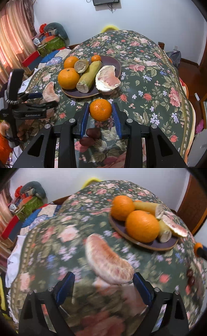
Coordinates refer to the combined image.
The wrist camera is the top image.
The range from the camera to the small mandarin @ column 100, row 110 is 108 millimetres.
The range from the camera to the plate @ column 113, row 62 is 264 millimetres.
The range from the camera to the larger pomelo wedge @ column 107, row 79 is 182 millimetres.
The range from the camera to the table @ column 162, row 79 is 205 millimetres.
The range from the camera to the spot at column 47, row 53 is 1275 millimetres.
The range from the camera to the spot at column 56, row 124 is 153 millimetres.
The z-distance from the camera to the spot at column 104, row 31 is 1213 millimetres.
In camera coordinates, the spot at column 132, row 101 has a depth of 174 millimetres.
